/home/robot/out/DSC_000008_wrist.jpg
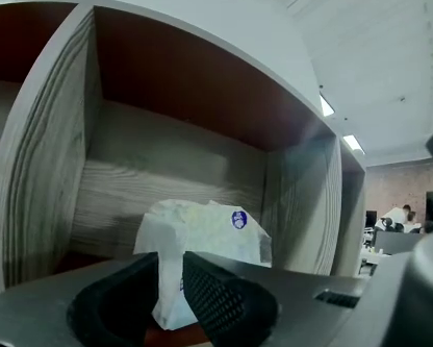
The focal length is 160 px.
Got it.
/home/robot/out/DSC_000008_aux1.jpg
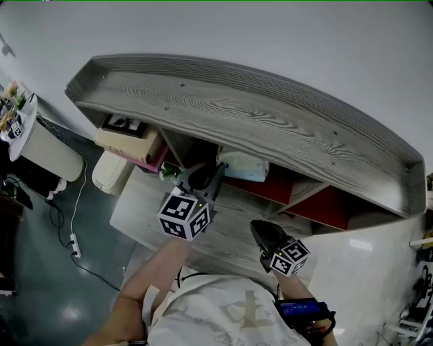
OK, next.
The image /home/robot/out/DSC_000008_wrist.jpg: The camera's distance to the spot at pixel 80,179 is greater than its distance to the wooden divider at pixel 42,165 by 8.4 centimeters.
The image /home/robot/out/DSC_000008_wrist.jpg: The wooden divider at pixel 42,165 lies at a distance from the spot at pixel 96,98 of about 11.3 centimeters.
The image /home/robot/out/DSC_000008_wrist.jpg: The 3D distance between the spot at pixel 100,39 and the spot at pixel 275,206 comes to 32.2 centimeters.
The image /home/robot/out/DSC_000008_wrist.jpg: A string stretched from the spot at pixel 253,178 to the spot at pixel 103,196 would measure 24.3 centimeters.
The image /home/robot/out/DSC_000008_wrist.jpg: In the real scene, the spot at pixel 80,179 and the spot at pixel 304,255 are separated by 31.9 centimeters, point to point.
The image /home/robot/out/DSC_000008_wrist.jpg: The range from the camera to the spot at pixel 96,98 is 12.9 centimeters.
